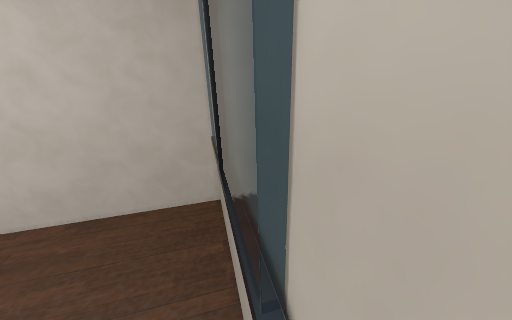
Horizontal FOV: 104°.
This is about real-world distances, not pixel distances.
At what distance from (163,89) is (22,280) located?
202.0cm

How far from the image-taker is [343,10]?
0.15 meters

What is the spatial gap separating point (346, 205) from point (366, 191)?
1.15 inches

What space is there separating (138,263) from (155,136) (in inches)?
50.17

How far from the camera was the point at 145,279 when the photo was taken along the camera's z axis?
1627 millimetres

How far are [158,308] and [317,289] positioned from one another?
1644 millimetres

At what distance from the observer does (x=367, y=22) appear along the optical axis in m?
0.13

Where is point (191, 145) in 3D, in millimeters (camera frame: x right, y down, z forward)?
(-766, -172, 2401)

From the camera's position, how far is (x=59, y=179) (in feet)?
7.09

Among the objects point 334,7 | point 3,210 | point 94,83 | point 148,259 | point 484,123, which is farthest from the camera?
point 3,210

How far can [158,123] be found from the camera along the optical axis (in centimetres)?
222.9

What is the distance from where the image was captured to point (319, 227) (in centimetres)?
22.3

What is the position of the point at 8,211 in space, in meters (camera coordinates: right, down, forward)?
(-2.617, 0.545, 2.137)

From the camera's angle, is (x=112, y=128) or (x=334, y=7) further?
(x=112, y=128)

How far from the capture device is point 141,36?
1937 millimetres

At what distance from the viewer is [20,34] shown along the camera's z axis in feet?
5.65

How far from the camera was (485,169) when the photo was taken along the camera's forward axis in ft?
0.28

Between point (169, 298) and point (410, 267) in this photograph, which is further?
point (169, 298)

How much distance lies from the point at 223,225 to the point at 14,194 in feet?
7.17

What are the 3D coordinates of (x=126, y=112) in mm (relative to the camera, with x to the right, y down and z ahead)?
(-1355, -497, 2115)

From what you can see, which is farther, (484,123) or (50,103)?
(50,103)

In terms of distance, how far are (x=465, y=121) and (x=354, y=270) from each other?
0.14 m

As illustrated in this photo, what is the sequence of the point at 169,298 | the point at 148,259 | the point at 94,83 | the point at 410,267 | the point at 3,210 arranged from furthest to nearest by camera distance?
the point at 3,210 → the point at 94,83 → the point at 148,259 → the point at 169,298 → the point at 410,267
